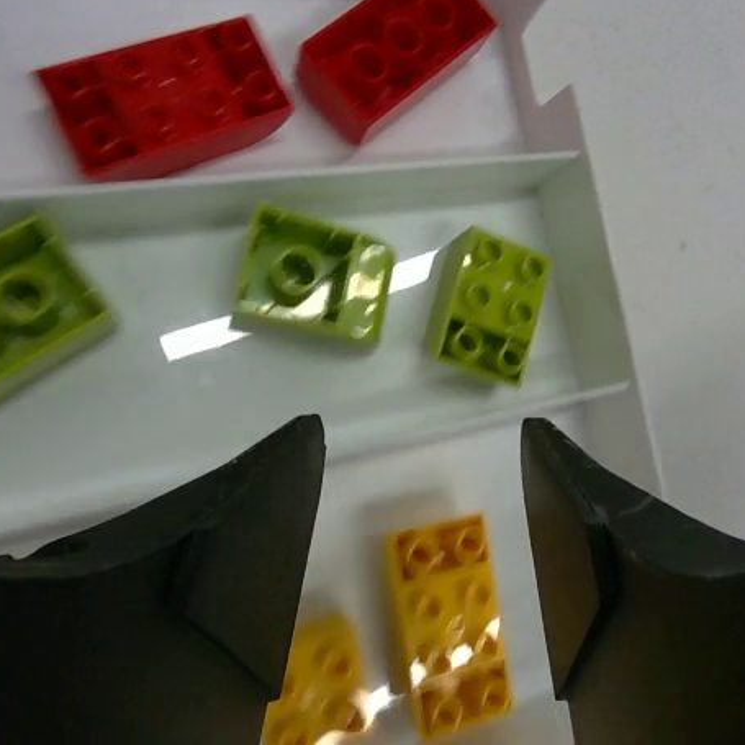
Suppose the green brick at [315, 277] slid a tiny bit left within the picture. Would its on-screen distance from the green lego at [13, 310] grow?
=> No
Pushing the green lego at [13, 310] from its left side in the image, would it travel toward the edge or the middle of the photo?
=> The middle
